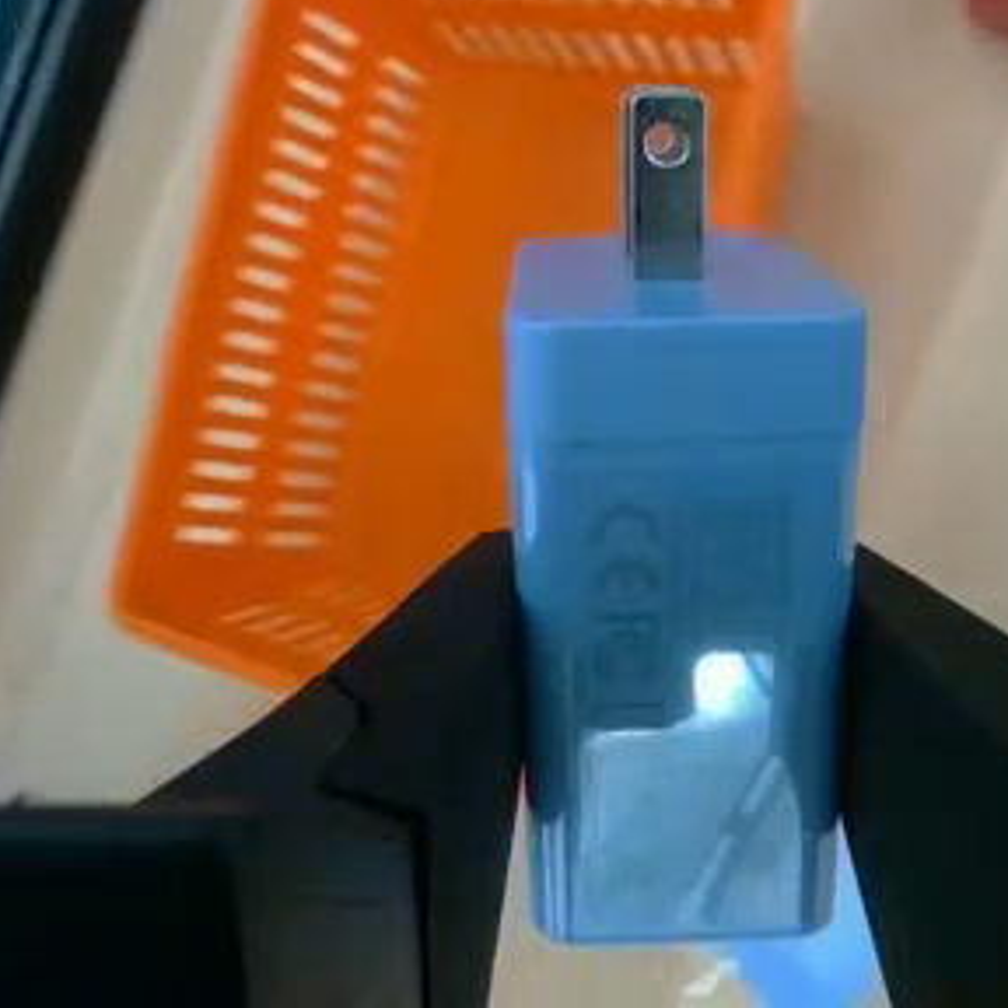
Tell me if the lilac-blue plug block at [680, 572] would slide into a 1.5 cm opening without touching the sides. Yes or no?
no

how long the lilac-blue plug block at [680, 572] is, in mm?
approximately 74 mm

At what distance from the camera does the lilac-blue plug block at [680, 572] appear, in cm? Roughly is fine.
approximately 9 cm

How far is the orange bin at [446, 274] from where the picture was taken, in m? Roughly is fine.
approximately 0.27 m

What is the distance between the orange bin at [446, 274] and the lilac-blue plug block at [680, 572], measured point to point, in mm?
approximately 192 mm

